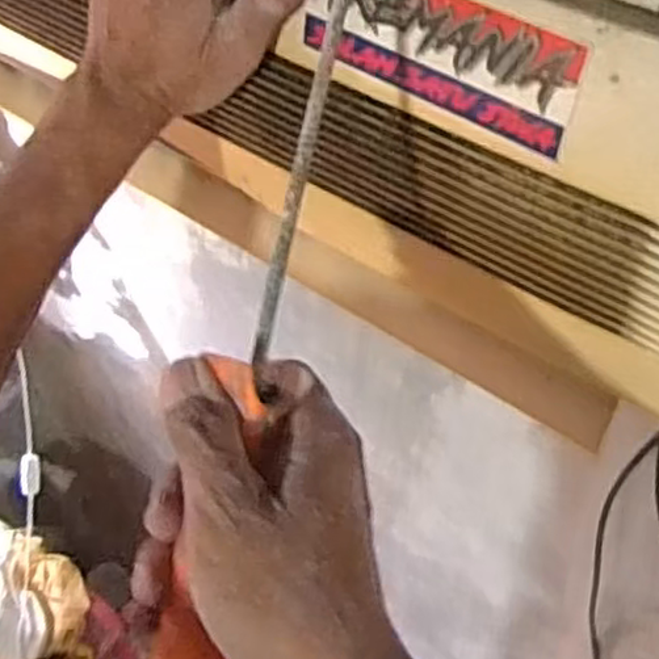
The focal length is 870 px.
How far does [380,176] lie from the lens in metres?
0.382

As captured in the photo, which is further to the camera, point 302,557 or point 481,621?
point 481,621

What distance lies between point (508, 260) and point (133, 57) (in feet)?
0.610

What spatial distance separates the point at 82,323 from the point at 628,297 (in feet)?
3.958

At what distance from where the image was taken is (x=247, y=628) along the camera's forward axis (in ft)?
0.803

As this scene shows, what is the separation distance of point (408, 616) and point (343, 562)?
108.8cm

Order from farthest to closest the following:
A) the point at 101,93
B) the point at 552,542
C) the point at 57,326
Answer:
the point at 57,326 > the point at 552,542 > the point at 101,93

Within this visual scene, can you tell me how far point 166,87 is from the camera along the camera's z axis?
0.383 metres

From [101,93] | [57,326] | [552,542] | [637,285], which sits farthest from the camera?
[57,326]

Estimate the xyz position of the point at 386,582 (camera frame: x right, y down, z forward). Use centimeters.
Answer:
(8.3, 35.9, 125.2)

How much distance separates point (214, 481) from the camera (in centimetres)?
26.1

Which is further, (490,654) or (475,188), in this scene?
(490,654)

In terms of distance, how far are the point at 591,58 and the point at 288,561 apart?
190mm

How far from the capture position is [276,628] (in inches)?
9.50

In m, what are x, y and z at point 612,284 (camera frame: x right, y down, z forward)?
(0.112, -0.018, 0.336)

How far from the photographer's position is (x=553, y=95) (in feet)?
0.986

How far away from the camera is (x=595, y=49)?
0.283 meters

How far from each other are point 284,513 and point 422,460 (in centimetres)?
74.7

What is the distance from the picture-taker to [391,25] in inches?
13.12

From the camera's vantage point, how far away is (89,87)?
388 mm

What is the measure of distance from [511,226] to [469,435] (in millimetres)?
549

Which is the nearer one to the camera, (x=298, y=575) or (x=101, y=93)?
(x=298, y=575)

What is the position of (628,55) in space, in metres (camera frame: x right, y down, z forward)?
(0.099, -0.091, 0.277)
